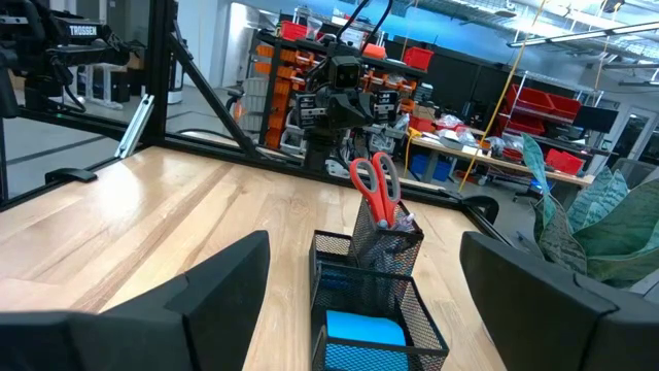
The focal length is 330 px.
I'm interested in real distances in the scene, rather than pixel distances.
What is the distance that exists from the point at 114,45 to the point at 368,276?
707 millimetres

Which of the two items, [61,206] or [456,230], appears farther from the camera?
[456,230]

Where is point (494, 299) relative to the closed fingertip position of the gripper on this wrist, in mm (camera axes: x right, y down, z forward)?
(32, 11, -23)

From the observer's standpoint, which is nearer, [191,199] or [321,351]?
[321,351]

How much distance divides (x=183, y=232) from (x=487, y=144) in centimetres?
251.3

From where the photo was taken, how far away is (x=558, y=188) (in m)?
2.696

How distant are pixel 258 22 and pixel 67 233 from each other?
5003 mm

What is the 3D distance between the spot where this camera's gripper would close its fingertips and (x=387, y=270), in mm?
268

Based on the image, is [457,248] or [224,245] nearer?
[224,245]

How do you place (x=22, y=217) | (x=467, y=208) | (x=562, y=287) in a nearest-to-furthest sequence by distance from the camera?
(x=562, y=287) < (x=22, y=217) < (x=467, y=208)

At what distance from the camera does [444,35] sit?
14.278 ft

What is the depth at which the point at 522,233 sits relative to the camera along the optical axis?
3.188 meters

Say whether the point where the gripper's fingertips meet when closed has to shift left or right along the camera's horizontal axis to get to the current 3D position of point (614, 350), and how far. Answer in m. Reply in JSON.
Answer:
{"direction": "right", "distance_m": 0.036}

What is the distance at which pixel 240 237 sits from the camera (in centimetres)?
45.6

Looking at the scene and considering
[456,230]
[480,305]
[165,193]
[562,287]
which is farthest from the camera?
[456,230]

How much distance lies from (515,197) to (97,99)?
5.196m

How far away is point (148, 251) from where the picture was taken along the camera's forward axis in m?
0.380

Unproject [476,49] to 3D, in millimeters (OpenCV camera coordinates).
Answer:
(1929, -1819, 4381)

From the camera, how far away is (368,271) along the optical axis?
0.351m

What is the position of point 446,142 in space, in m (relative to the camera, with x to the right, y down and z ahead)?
(0.824, -0.316, 2.366)

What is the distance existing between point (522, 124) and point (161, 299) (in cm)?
431.5

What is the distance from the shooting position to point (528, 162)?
0.364 meters

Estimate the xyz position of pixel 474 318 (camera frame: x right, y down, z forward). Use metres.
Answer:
(0.174, 0.160, 0.402)

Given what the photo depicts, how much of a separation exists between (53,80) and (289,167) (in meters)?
0.512

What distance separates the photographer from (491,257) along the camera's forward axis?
87 mm

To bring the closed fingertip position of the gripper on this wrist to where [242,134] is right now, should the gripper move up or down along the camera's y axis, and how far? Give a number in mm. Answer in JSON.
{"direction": "up", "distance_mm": 133}

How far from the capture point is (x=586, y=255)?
320 mm
